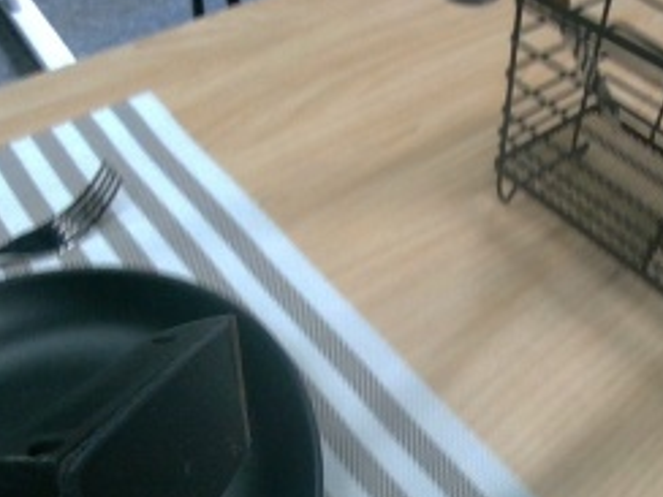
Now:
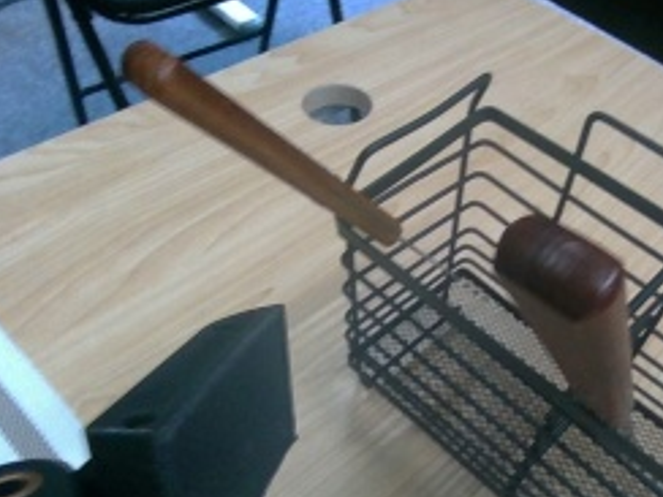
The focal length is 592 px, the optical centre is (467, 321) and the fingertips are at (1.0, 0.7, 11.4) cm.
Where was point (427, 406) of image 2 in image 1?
[577, 205]
